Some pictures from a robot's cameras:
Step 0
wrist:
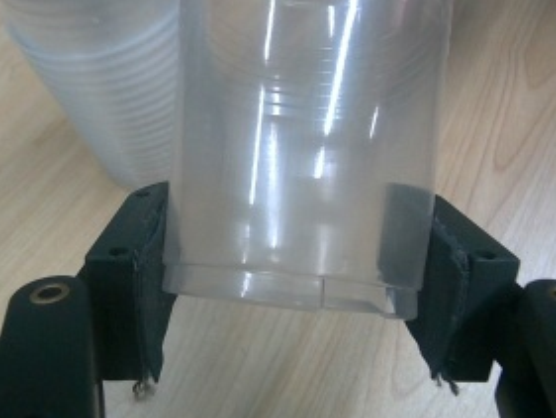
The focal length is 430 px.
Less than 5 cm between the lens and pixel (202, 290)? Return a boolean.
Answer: False
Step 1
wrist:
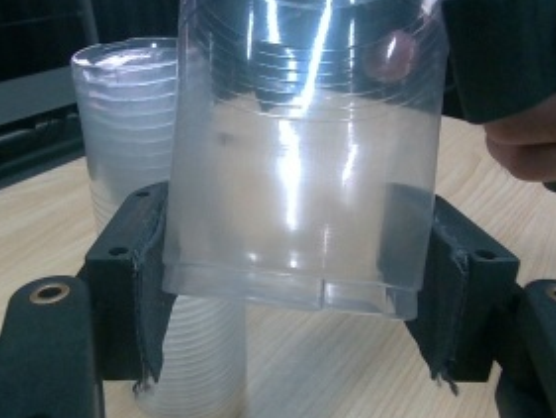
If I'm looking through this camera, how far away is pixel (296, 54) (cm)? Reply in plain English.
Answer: 7.6 cm.
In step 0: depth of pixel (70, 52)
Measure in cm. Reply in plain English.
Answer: Its depth is about 13.3 cm.
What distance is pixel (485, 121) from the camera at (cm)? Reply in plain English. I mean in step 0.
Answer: Roughly 22.6 cm from the viewpoint.
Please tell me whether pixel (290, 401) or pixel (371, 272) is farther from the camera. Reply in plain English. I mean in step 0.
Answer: I think pixel (290, 401).
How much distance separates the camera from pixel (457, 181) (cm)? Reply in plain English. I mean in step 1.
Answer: Pixel (457, 181) sits about 45.1 cm away.
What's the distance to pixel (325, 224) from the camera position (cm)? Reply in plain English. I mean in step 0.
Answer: 7.9 cm.
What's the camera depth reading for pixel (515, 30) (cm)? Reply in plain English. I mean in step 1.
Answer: The depth is 7.1 cm.
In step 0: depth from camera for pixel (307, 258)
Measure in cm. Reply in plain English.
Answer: Estimated at 7.9 cm.
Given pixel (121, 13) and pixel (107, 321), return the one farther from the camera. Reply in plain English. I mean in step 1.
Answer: Farther: pixel (121, 13)
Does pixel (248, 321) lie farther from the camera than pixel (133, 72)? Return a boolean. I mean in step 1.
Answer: True
